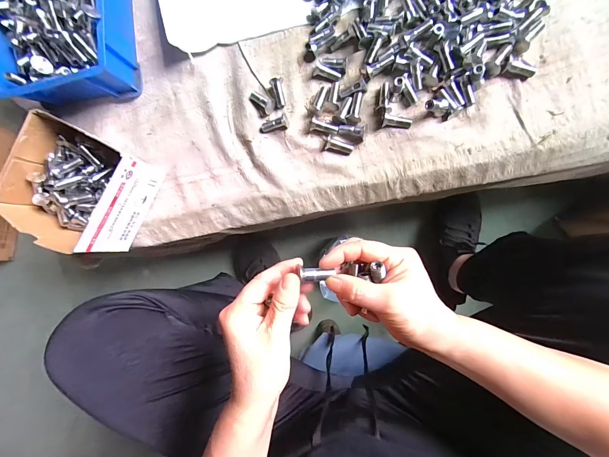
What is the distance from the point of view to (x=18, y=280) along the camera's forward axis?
2.832 ft

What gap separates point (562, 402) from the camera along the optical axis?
210mm

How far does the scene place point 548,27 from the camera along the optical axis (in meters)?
0.34

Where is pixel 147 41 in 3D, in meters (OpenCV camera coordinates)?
(-0.234, -0.277, 0.434)

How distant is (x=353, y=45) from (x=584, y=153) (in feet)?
1.01

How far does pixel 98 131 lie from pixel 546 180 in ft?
2.30

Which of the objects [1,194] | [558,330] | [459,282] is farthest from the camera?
[459,282]

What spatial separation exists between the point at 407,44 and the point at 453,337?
32.8 centimetres

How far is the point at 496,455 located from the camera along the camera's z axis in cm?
32.4

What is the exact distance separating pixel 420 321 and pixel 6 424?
1375 mm

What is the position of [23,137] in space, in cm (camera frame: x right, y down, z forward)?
(-35.4, -11.4, 36.8)

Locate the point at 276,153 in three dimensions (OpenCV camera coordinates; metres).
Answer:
(-0.038, -0.100, 0.389)

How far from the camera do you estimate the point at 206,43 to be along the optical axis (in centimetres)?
40.7

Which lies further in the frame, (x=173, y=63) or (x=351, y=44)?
(x=173, y=63)

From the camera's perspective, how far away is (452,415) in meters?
0.35

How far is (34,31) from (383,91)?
45.3 centimetres

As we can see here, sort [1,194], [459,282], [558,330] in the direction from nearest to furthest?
[558,330] → [1,194] → [459,282]

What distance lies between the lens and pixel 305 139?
0.38 meters

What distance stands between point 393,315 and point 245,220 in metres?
0.25

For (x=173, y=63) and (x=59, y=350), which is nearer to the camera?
(x=59, y=350)

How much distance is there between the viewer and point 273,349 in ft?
0.76

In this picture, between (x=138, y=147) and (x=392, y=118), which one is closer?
(x=392, y=118)

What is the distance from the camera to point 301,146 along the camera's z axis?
0.39m
